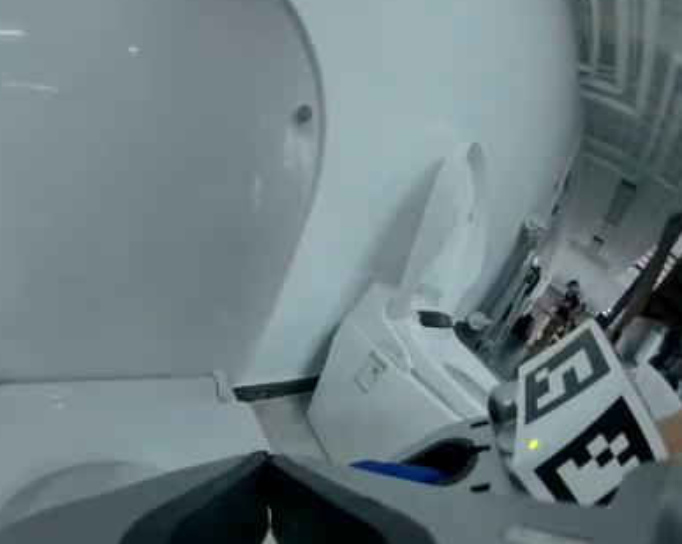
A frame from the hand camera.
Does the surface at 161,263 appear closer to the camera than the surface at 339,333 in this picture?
Yep
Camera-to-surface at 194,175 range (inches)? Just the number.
7.1
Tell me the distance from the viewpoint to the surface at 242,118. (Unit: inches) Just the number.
7.6
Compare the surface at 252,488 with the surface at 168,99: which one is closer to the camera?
surface at 252,488
